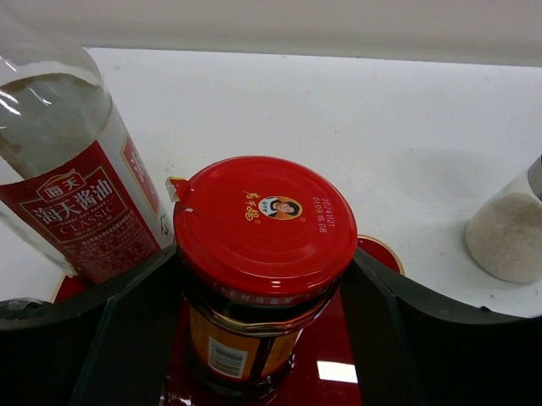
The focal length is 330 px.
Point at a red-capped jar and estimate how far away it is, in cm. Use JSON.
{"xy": [266, 233], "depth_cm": 10.7}
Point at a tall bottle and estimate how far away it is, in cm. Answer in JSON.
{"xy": [80, 199], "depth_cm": 12.6}
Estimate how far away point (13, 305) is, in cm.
12.6
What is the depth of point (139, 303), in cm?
9.8
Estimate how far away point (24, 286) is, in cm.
25.2
